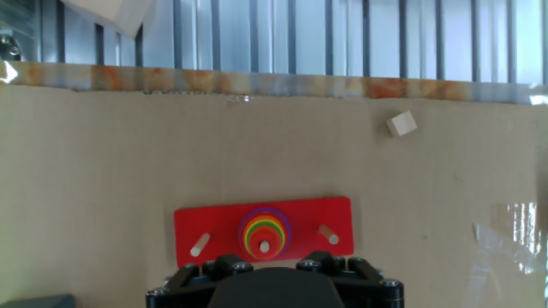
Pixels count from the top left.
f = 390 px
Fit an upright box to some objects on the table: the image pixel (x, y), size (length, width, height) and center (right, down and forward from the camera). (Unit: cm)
small wooden cube: [403, 123]; [2.3, 2.0, 2.4]; [13.0, -2.9, 40.3] cm

